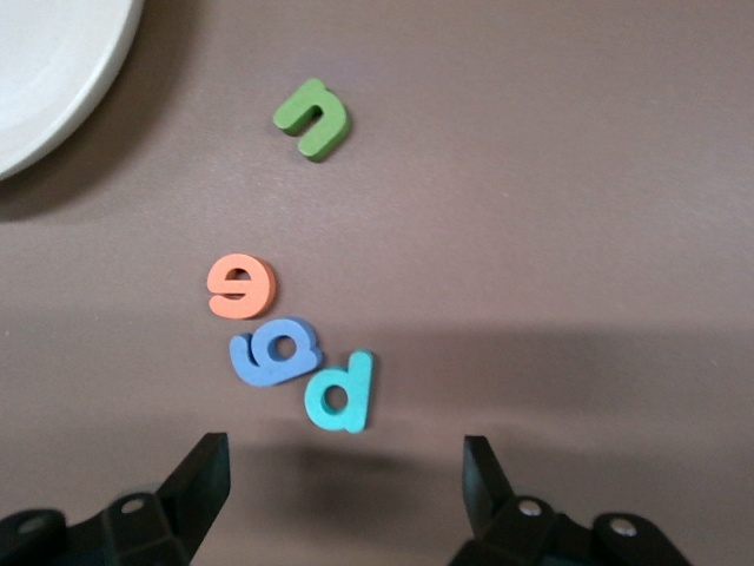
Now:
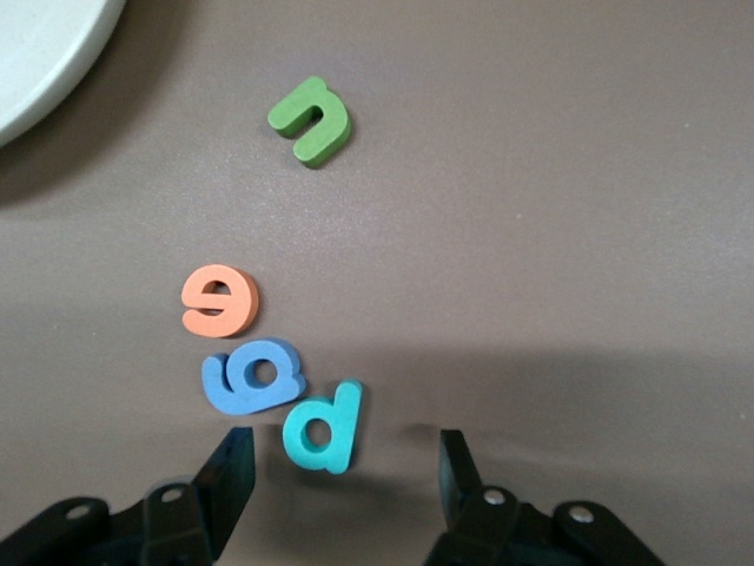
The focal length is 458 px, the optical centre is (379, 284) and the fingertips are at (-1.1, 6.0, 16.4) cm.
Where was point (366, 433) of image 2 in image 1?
[379, 396]
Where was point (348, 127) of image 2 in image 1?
[346, 123]
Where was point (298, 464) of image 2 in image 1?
[320, 425]
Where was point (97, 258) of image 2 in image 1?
[128, 255]
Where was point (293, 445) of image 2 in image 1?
[315, 409]
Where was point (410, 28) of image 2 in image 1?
[398, 27]
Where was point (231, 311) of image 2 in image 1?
[252, 295]
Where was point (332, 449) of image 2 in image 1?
[349, 411]
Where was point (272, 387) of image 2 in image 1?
[293, 360]
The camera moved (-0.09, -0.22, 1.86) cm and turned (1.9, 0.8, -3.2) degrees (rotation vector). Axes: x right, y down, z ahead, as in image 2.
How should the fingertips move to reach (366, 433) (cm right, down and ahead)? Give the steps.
Match in image 1: (379, 396)
Lens distortion: small
Without the rotation = (379, 396) rotated by (-1.9, -0.8, 3.2) degrees = (366, 412)
Shift in y = 412 - 433 = -21 px
Pixels from centre = 412 - 284 = 128 px
Depth = (focal length * move down - pixels from centre * move ahead) / shift = (458 * (-0.22) - 128 * 1.86) / (-21) = (-100.76 - 238.08) / (-21) = -338.84 / (-21) = 16.1 cm
Right of the camera = (x - centre x) * depth / focal length = (366 - 379) * 16.1 / 458 = -0.5 cm
Down from the camera = (y - centre y) * depth / focal length = (433 - 284) * 16.1 / 458 = 5.2 cm
Offset = (right, down, depth) - fingertips = (-0.5, 5.2, 16.1) - (-1.1, 6.0, 16.4) = (0.6, -0.8, -0.3) cm
Between the fingers? yes
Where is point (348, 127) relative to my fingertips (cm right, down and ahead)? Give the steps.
Match in image 1: (346, 123)
Lens distortion: small
Without the rotation = (346, 123) rotated by (-1.9, -0.8, 3.2) degrees = (348, 138)
Shift in y = 138 - 127 = 11 px
Pixels from centre = 138 - 284 = -146 px
Depth = (focal length * move down - pixels from centre * move ahead) / shift = (458 * (-0.22) - (-146) * 1.86) / 11 = (-100.76 - (-271.56)) / 11 = 170.8 / 11 = 15.5 cm
Right of the camera = (x - centre x) * depth / focal length = (348 - 379) * 15.5 / 458 = -1.0 cm
Down from the camera = (y - centre y) * depth / focal length = (127 - 284) * 15.5 / 458 = -5.3 cm
Offset = (right, down, depth) - fingertips = (-1.0, -5.3, 15.5) - (-1.1, 6.0, 16.4) = (0.1, -11.3, -0.9) cm
Between the fingers? no
